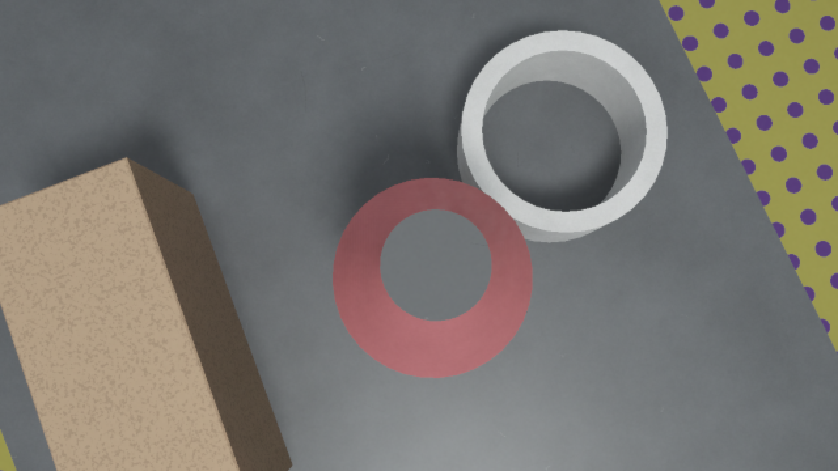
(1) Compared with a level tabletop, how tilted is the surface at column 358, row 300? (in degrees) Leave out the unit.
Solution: 62
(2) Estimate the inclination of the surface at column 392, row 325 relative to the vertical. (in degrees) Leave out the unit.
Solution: 28
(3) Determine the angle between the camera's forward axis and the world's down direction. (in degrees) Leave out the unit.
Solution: 6
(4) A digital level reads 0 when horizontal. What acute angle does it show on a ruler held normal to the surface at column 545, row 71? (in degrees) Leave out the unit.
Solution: 0
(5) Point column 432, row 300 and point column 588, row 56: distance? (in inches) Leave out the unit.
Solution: 8.2
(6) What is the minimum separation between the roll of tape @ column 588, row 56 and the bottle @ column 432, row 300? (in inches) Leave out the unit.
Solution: 0.5
